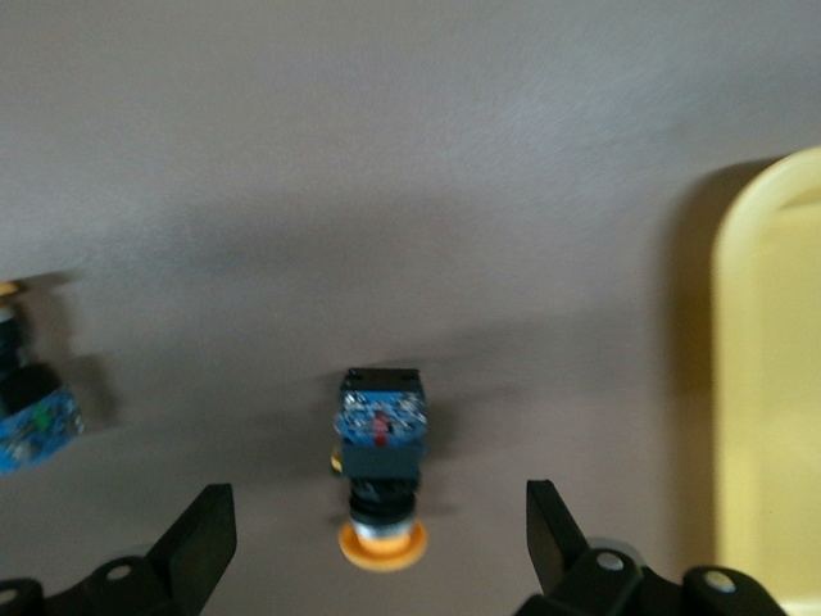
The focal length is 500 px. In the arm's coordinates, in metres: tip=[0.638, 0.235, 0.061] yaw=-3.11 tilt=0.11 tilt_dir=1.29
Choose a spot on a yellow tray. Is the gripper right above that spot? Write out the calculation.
Yellow tray: pixel (767, 247)
Going straight down, the gripper lands at: (387, 448)
Error right in the picture ≈ 0.158 m
Error up in the picture ≈ 0.073 m
Picture right, in the arm's axes = (cos(yaw), sin(yaw)) = (cos(-3.11), sin(-3.11)) = (-1.000, -0.032)
Picture up, in the arm's axes = (-sin(yaw), cos(yaw)) = (0.032, -1.000)
Move = error right × picture right + error up × picture up = 0.158 × (-1.000, -0.032) + 0.073 × (0.032, -1.000) = (-0.156, -0.078) m
Target = tip + move = (0.638, 0.235) + (-0.156, -0.078) = (0.482, 0.157) m
Distance to move = √((-0.156)² + (-0.078)²) = 0.174 m
Lined up (within 0.02 m)? 0.174 ≥ 0.02, so no
